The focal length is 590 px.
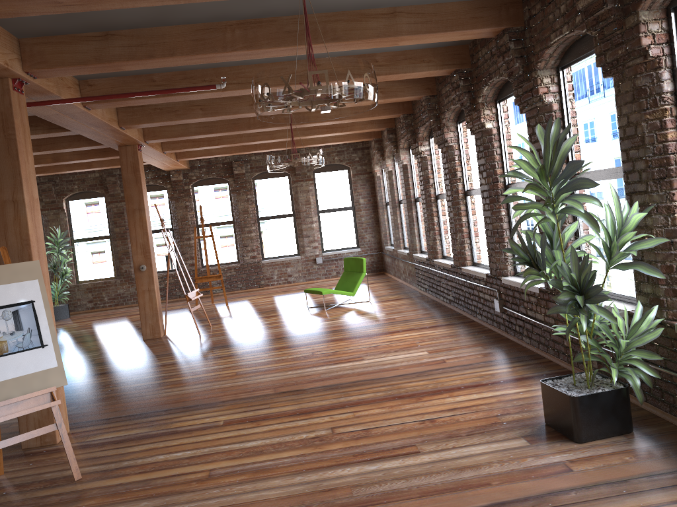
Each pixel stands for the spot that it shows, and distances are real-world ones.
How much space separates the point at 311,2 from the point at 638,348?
3653mm

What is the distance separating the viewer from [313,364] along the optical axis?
653 centimetres

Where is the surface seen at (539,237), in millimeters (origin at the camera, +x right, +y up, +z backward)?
(1404, -76, -4098)

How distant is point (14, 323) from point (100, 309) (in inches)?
407

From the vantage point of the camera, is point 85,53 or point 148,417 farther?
point 148,417

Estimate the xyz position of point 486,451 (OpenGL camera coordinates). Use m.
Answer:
(0.96, -1.46, -3.80)

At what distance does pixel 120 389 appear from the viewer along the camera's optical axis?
644 centimetres

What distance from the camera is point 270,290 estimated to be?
1372 centimetres

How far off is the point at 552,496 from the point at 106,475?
9.76 ft

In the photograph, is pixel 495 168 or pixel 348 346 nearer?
pixel 495 168

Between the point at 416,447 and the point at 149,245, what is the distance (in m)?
6.44

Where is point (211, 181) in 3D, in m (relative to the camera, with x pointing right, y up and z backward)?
(-3.08, 1.10, -14.23)

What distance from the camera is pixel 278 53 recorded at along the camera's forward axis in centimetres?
521

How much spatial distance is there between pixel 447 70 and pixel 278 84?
12.6 ft

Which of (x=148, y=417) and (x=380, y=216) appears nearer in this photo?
(x=148, y=417)

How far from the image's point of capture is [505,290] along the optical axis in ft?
21.7

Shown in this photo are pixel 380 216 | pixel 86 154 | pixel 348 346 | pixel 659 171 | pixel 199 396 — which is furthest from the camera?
pixel 380 216

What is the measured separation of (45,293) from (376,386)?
115 inches

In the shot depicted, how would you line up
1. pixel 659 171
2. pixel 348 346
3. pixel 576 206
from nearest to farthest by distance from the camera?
1. pixel 576 206
2. pixel 659 171
3. pixel 348 346

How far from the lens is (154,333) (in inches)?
365

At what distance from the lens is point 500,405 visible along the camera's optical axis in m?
4.58

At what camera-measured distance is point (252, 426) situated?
478 cm

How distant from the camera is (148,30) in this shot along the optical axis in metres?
4.93
